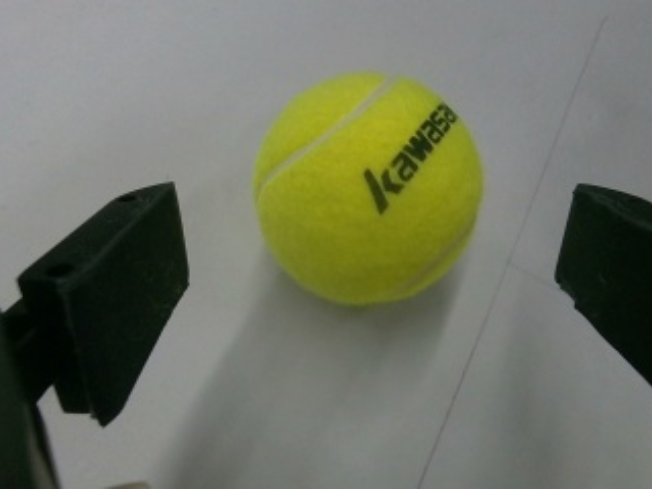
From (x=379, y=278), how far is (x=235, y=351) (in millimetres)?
56

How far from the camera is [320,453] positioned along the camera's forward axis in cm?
12.6

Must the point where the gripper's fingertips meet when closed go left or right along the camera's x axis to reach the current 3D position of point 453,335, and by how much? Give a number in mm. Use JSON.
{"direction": "right", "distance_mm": 34}

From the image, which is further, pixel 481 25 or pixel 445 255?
pixel 481 25

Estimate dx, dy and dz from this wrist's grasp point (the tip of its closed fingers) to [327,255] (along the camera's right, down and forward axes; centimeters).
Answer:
(-0.9, 0.7, 0.0)

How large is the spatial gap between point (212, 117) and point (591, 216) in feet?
0.481

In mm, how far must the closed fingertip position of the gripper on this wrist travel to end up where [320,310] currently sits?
49

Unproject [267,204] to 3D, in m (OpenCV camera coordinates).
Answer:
(-0.015, -0.010, 0.114)

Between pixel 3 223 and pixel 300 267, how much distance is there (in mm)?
108

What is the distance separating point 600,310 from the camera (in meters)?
0.083

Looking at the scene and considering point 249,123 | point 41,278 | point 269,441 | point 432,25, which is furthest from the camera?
point 432,25

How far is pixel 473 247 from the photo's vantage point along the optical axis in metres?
0.165

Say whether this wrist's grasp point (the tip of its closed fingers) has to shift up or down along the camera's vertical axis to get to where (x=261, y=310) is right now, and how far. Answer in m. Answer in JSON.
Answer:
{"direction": "down", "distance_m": 0.026}

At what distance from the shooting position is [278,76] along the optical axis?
198 millimetres

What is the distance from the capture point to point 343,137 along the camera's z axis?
10.1 cm

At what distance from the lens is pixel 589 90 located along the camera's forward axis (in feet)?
0.713

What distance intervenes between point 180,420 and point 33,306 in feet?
0.240

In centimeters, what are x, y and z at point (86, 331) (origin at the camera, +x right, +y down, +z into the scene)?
(-3.6, 1.3, 6.8)

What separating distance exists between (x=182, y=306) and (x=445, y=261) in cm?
8.4

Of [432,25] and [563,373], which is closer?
[563,373]

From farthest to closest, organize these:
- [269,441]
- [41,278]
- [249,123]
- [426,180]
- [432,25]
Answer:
[432,25] → [249,123] → [269,441] → [426,180] → [41,278]

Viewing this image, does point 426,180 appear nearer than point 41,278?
No

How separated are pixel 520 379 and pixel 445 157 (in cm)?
8.4

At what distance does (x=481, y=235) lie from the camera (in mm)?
168

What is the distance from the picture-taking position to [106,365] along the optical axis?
7.2 centimetres

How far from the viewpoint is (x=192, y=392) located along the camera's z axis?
13.1 centimetres

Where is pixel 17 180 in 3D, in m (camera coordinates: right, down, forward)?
(-0.109, -0.023, 0.160)
